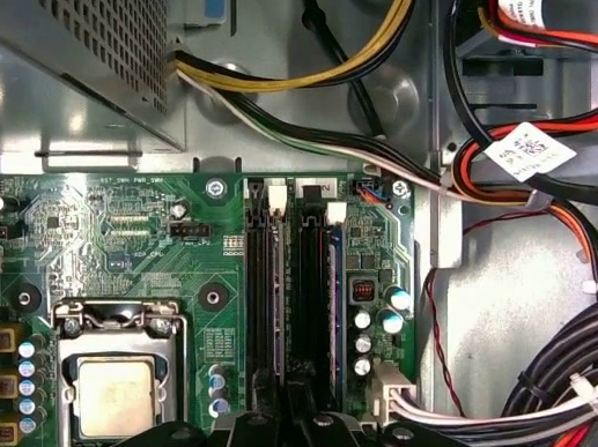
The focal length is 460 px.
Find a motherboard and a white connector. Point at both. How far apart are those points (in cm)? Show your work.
Motherboard: pixel (71, 313), depth: about 17.9 cm
White connector: pixel (389, 380), depth: about 16.3 cm
Difference in the image plane: about 12.2 cm
Depth difference = 17.9 - 16.3 = 1.6 cm
Distance = sqrt(difference in the image plane^2 + depth difference^2) = sqrt(12.2^2 + 1.6^2) = 12.3 cm
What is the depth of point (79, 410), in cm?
17.7
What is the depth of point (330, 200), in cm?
16.5
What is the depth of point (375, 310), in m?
0.177
